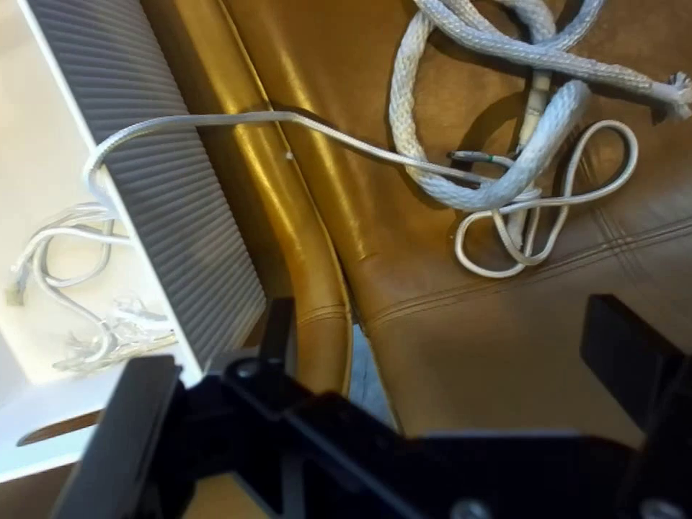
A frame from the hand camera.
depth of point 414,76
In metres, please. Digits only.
0.413
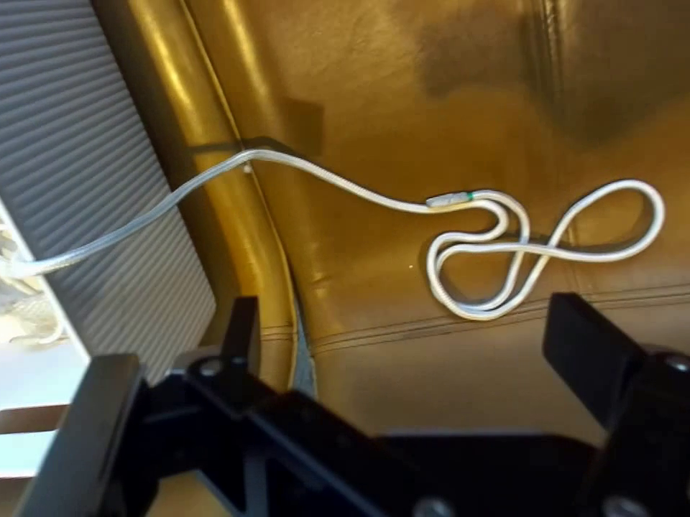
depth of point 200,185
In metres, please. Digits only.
0.400
